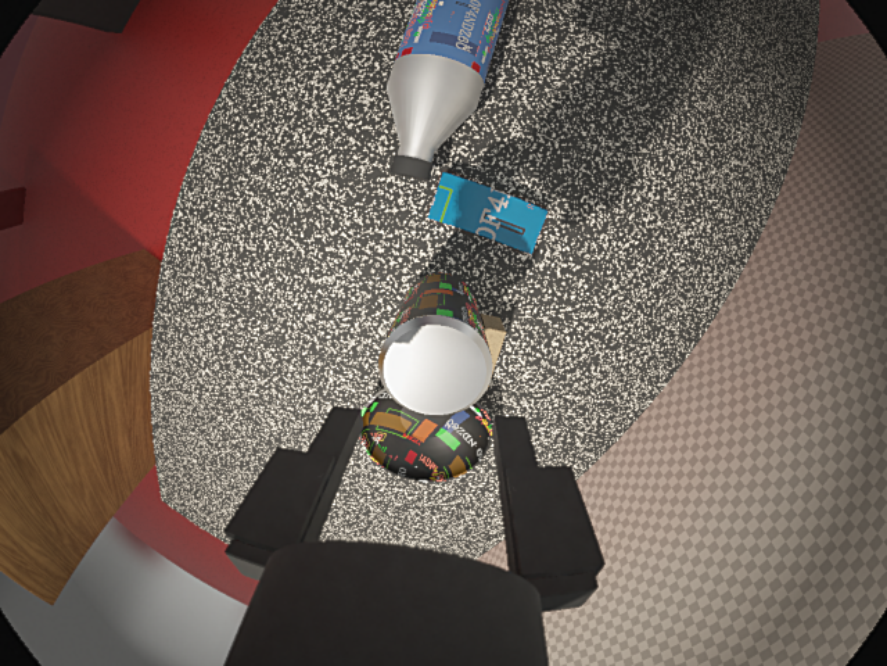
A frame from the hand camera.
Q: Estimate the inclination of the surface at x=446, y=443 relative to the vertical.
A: 64 deg
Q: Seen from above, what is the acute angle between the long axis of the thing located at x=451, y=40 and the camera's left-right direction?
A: 76 deg
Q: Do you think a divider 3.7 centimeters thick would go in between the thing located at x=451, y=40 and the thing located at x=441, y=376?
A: yes
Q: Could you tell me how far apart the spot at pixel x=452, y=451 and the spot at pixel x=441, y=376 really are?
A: 19.3 centimeters
